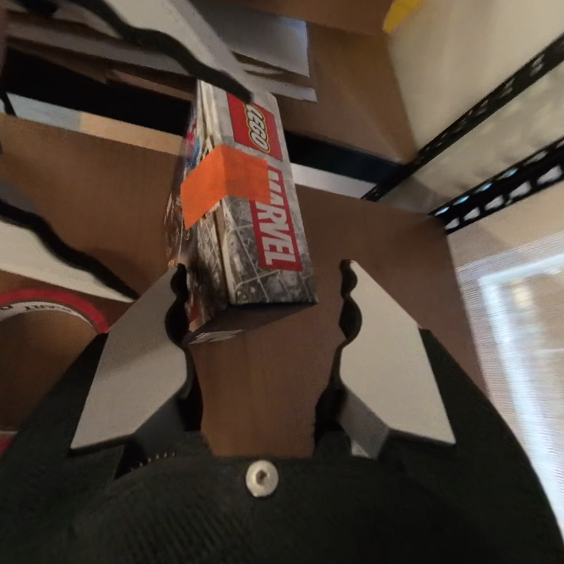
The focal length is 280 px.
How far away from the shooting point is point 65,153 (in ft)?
0.759

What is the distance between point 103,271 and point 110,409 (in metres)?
0.076

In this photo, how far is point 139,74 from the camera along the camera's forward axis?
0.942 ft

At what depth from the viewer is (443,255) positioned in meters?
0.442

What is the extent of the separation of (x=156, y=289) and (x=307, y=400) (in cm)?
20.8

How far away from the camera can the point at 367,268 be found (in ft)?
1.171

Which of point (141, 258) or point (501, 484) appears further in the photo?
point (141, 258)

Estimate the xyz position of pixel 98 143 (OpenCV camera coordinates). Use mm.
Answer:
(-169, -128, 248)

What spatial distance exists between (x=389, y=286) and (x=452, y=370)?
0.303 meters

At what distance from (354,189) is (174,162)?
1.480 ft

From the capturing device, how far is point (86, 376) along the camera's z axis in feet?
0.233

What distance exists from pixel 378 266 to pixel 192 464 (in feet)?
1.151

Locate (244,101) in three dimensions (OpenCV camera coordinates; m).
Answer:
(-0.016, -0.078, 0.120)

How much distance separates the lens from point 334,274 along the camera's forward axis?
328 mm

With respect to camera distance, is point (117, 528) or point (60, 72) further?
point (60, 72)

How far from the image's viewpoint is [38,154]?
0.221m

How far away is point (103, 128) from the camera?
29.0 centimetres

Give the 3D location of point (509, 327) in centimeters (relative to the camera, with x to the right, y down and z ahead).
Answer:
(30.1, 6.0, 38.2)

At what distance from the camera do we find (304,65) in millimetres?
321

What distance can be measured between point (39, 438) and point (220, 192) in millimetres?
96

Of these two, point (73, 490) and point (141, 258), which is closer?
point (73, 490)
